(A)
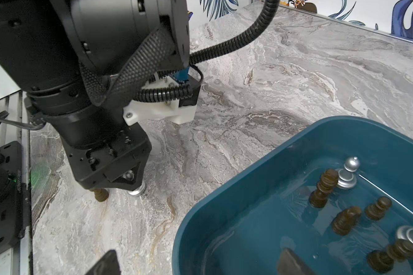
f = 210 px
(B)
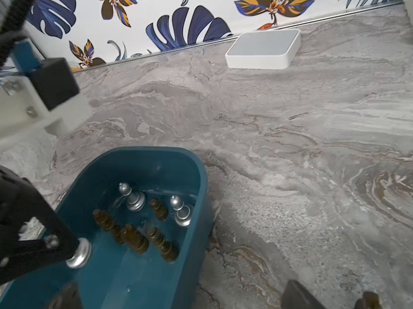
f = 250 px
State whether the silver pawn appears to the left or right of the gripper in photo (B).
Left.
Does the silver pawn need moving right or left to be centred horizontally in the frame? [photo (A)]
Left.
